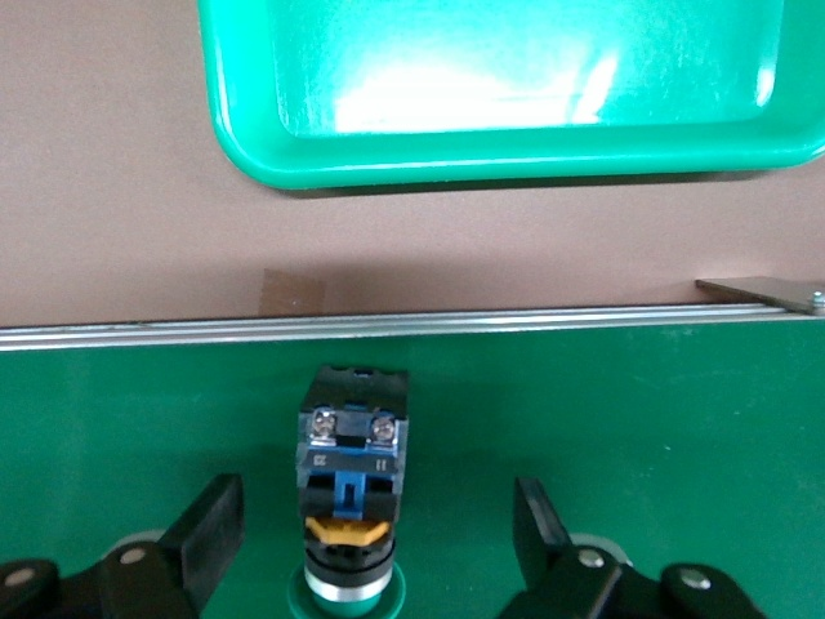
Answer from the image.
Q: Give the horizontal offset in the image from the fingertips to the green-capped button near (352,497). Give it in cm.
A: left by 0.6 centimetres
